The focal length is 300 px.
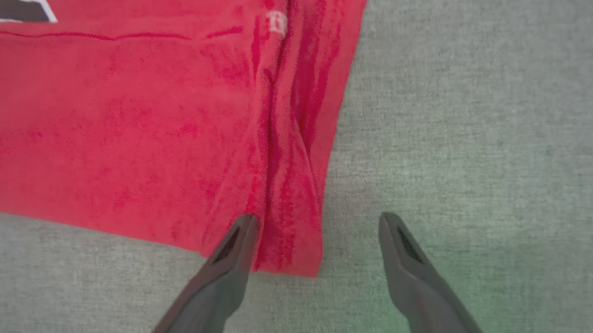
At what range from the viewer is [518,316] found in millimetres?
104

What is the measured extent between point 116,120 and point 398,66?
0.385 feet

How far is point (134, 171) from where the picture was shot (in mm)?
124

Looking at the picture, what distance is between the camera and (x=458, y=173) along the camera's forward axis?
0.110 m

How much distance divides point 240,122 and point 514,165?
4.14 inches

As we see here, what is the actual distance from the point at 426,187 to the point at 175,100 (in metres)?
0.104

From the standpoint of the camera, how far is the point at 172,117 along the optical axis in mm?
123

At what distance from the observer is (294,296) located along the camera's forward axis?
116 mm

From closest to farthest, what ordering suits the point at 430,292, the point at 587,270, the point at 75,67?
the point at 430,292
the point at 587,270
the point at 75,67

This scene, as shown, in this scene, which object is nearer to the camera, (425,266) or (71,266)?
(425,266)

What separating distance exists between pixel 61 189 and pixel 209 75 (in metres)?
0.081

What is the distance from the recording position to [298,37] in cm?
11.5

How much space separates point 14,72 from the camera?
5.32 inches

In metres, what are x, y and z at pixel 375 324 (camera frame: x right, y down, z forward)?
(0.030, 0.060, 0.112)

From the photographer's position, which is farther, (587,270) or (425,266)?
(587,270)

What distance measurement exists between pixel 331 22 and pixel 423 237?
3.65 inches

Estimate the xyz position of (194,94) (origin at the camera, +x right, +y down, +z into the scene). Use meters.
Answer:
(-0.041, -0.029, 0.122)

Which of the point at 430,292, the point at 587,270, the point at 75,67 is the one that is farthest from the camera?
the point at 75,67

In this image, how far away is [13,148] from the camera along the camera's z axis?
0.132 meters

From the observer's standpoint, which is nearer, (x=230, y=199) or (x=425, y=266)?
(x=425, y=266)

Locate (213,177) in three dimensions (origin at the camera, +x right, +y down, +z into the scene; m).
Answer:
(-0.032, 0.004, 0.118)

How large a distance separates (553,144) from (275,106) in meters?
0.106

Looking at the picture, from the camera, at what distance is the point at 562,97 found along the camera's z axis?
0.356ft
